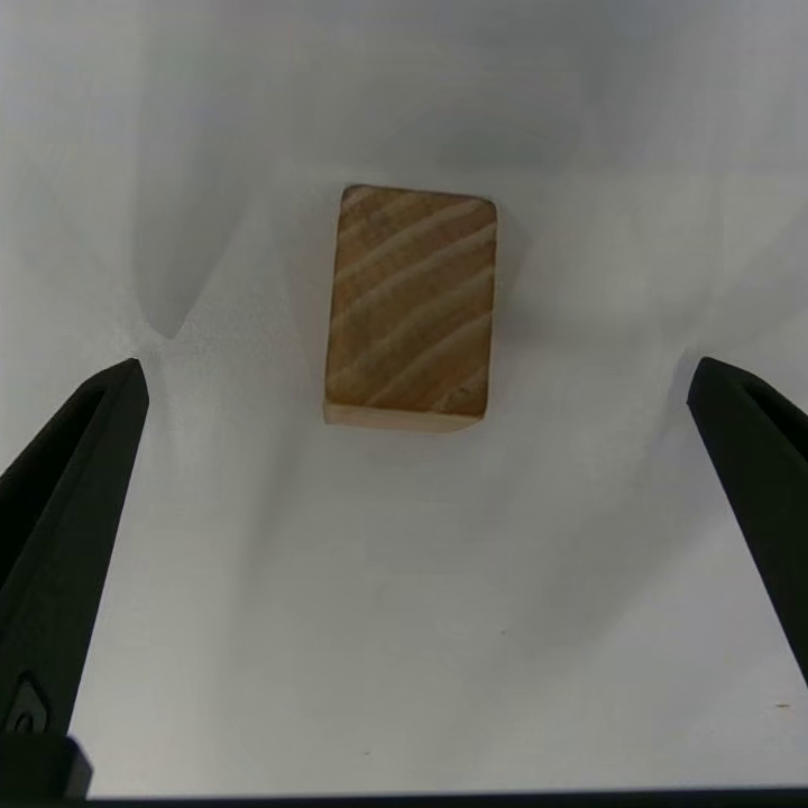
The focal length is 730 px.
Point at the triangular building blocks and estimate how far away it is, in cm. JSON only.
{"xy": [411, 306], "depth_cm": 11.2}
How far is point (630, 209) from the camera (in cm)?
11.7
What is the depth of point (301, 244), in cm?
12.2
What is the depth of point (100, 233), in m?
0.12
